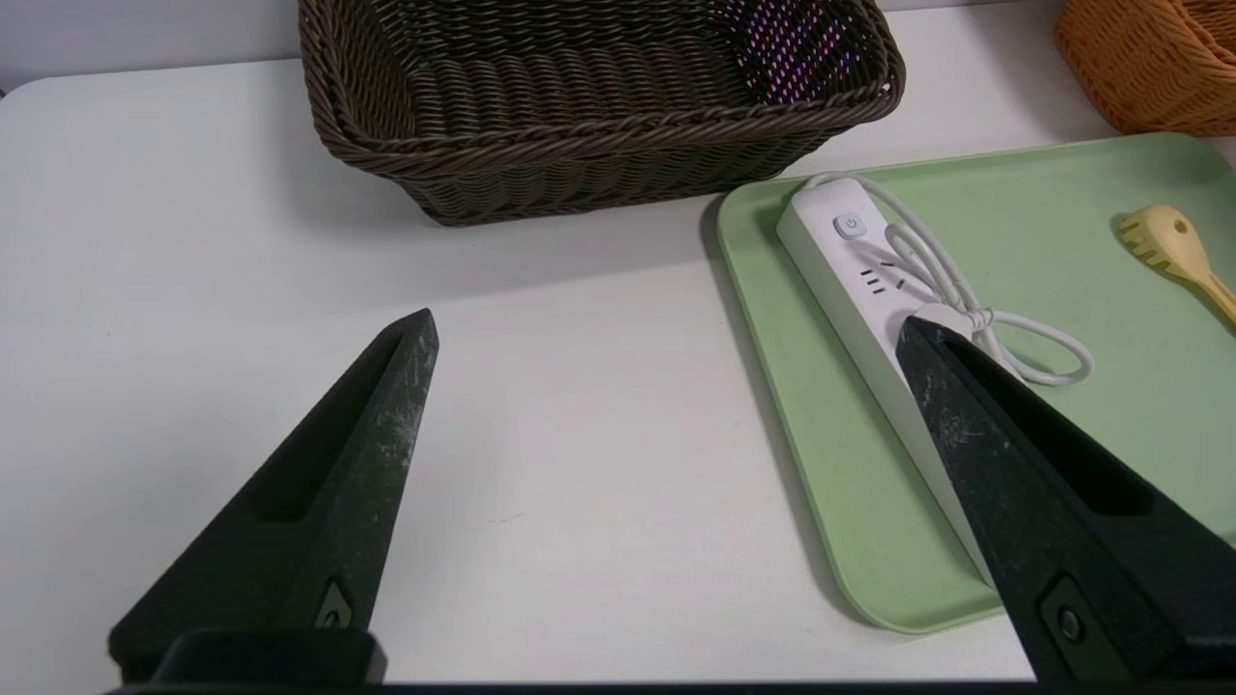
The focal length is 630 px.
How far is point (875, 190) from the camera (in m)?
0.380
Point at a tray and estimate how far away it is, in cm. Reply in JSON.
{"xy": [1019, 208], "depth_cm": 41.6}
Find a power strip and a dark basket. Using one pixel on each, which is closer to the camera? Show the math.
Power strip: at (869, 291), depth ≈ 34.1 cm
Dark basket: at (529, 107), depth ≈ 40.7 cm
Comparison: 34.1 < 40.7
Closer to the camera: power strip
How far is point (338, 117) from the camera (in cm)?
27.9
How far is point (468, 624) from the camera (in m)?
0.284
